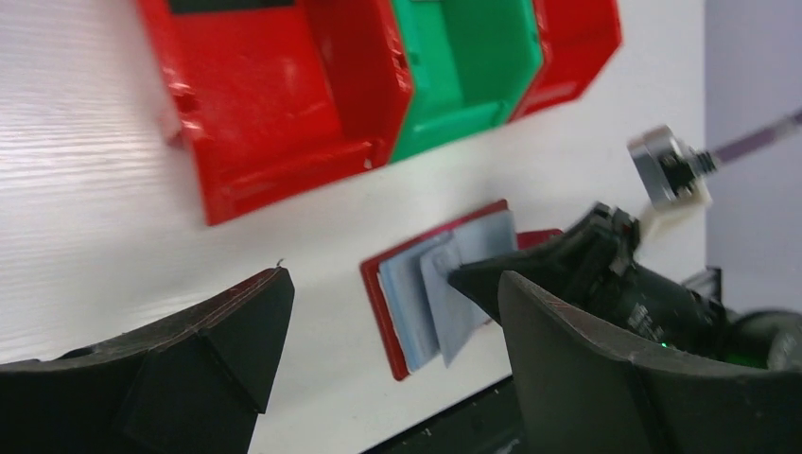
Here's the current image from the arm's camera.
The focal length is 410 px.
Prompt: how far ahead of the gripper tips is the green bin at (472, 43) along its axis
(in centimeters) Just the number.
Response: 23.9

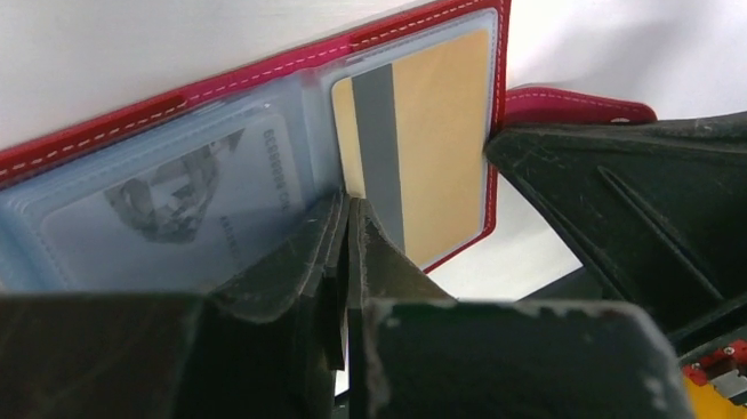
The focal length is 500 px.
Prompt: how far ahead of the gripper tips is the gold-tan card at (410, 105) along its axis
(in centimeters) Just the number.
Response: 2.2

